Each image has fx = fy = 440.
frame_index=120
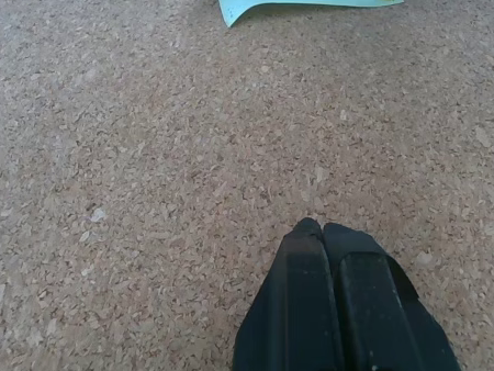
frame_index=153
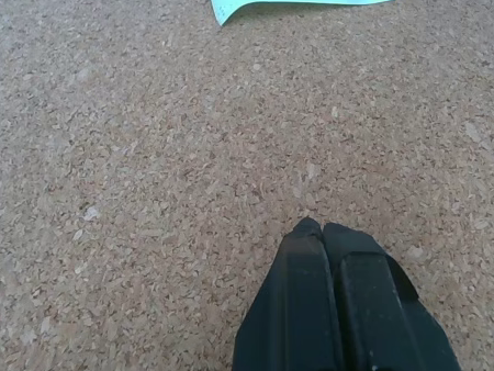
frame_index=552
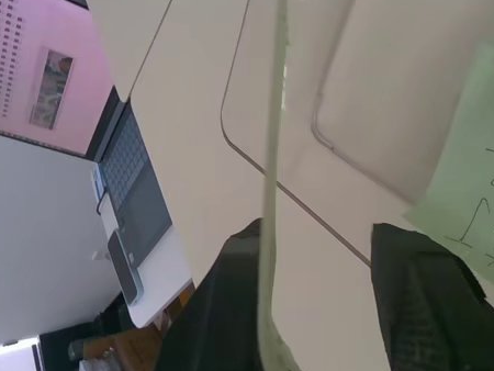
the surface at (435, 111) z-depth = 17.6 centimetres
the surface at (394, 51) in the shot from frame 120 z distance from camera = 14.8 centimetres
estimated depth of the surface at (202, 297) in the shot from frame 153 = 9.9 centimetres
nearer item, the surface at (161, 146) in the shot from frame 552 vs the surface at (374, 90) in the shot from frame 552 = the surface at (374, 90) in the shot from frame 552
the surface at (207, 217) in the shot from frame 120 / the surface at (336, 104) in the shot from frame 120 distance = 5.5 centimetres
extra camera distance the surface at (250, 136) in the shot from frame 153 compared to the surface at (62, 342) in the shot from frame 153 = 3.3 centimetres
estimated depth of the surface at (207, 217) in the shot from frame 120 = 11.3 centimetres
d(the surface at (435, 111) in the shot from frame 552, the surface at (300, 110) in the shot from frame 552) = 8.2 centimetres
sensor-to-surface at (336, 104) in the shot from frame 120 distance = 13.5 centimetres
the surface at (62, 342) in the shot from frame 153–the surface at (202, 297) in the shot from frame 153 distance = 3.2 centimetres
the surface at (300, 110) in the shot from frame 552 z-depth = 24.1 centimetres
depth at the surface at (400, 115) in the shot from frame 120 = 12.8 centimetres
